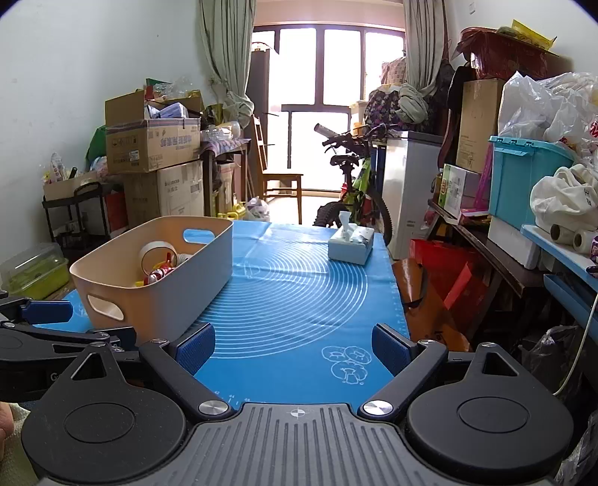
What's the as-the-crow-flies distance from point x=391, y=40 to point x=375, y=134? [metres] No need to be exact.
2.3
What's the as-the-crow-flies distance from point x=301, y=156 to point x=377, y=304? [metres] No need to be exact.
3.1
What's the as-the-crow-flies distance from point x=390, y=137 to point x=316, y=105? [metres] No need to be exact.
1.7
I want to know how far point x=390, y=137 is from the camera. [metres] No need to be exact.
1.7
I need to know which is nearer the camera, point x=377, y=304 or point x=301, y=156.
point x=377, y=304
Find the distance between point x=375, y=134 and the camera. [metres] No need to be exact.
1.5
